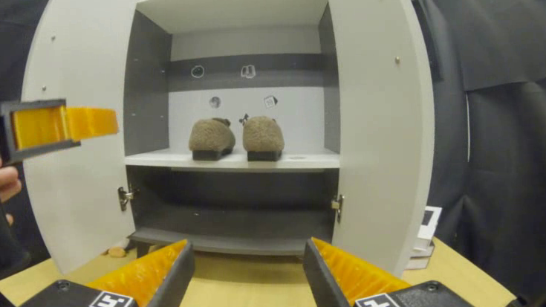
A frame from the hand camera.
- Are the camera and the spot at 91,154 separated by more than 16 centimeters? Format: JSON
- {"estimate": true}
